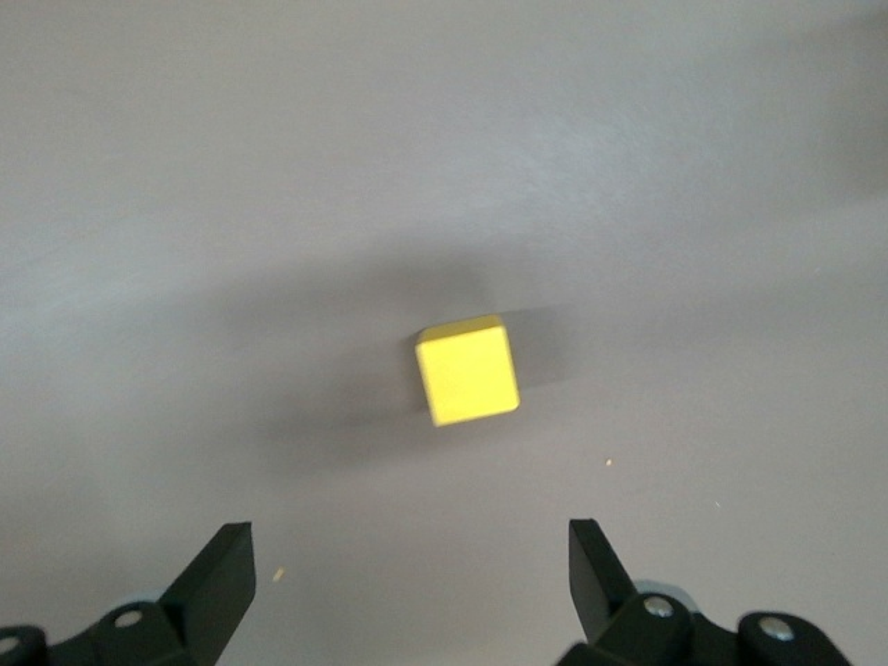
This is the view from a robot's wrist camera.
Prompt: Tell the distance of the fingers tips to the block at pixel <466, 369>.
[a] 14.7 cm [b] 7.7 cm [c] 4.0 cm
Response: a

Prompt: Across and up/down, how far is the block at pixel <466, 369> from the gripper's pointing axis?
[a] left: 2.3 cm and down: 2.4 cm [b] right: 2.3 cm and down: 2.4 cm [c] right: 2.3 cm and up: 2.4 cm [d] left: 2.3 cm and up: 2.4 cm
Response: c

